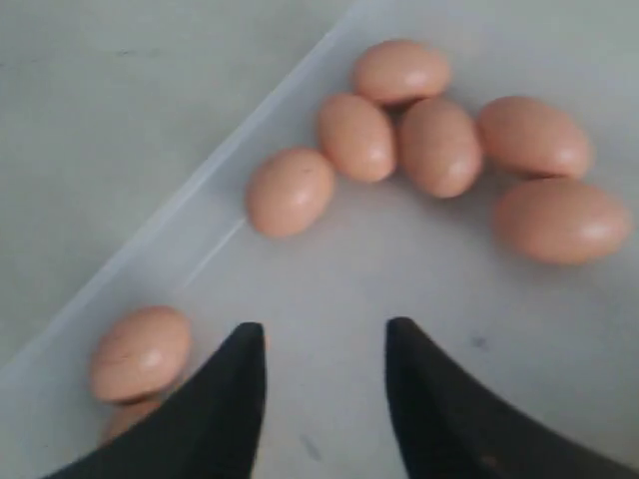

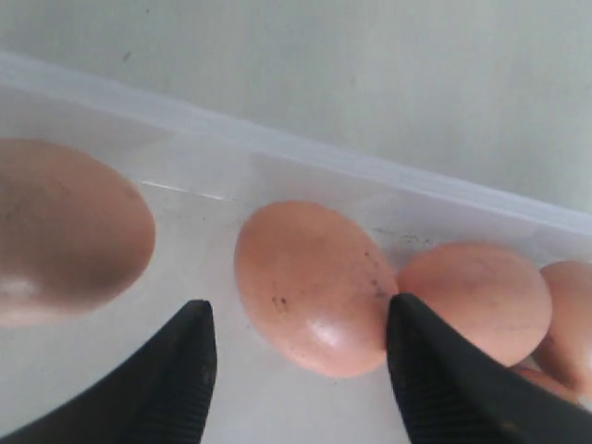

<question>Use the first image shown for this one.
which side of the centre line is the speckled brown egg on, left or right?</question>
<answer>left</answer>
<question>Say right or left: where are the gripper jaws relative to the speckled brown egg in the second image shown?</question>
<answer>left</answer>
